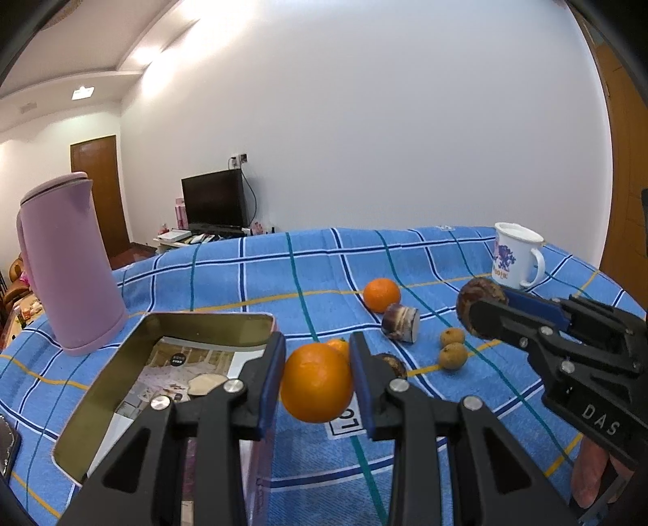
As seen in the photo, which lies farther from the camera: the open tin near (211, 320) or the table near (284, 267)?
The table
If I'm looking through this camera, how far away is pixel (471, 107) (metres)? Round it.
0.86 metres
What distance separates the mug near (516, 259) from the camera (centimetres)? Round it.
31 centimetres
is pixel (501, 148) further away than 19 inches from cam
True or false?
True
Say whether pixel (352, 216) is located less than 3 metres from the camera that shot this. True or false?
True
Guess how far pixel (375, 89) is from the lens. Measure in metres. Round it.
1.06 metres
